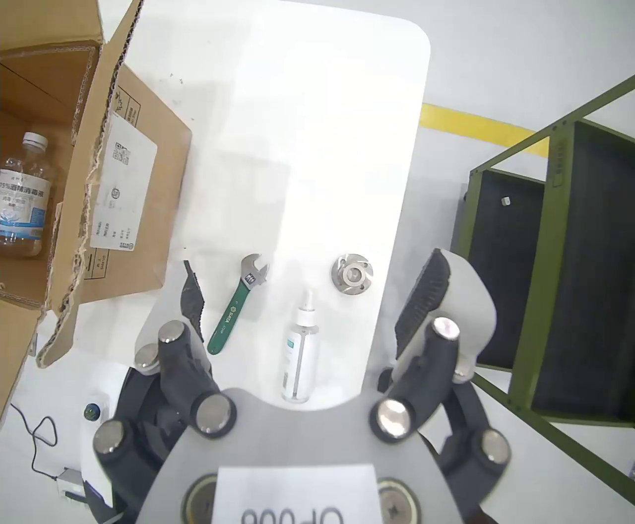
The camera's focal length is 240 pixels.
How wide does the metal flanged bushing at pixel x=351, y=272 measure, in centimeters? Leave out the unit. 6
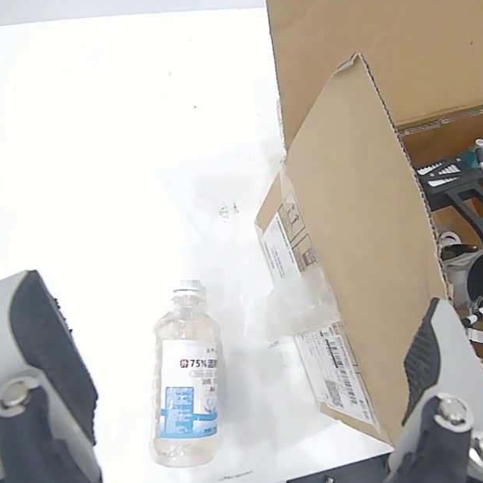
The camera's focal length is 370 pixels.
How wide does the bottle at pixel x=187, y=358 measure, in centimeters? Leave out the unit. 6
